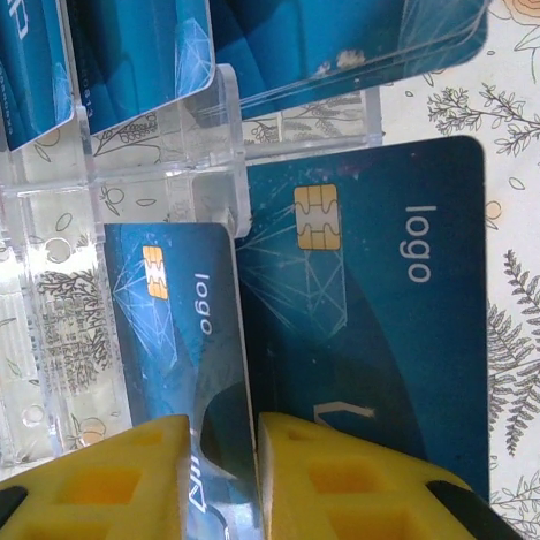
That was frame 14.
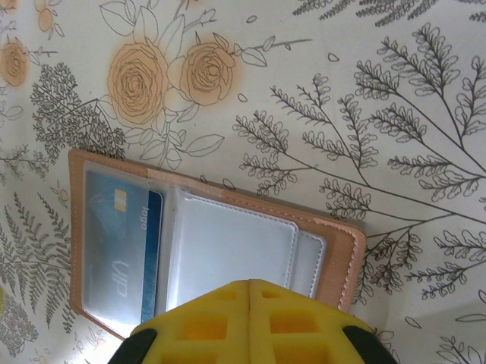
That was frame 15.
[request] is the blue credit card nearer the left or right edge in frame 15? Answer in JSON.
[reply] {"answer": "left"}
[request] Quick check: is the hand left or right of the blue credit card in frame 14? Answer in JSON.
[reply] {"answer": "left"}
